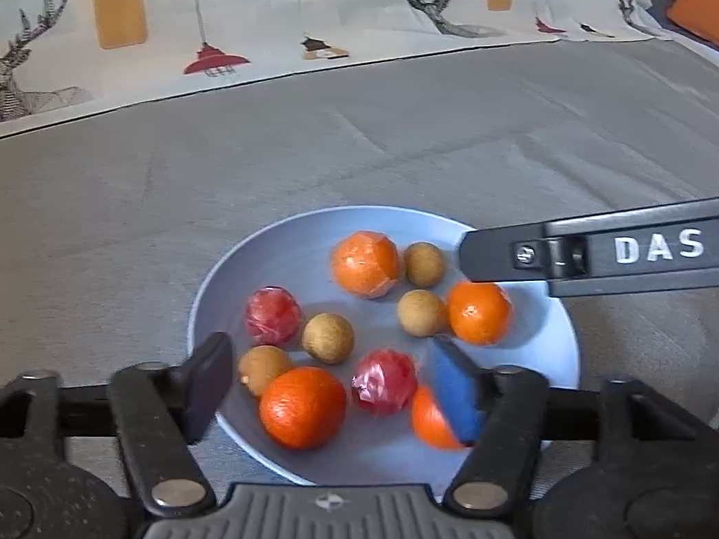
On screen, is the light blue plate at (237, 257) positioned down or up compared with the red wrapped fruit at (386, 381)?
up
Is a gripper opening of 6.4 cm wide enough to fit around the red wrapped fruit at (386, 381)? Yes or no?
yes
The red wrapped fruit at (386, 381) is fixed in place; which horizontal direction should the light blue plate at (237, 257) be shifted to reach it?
right
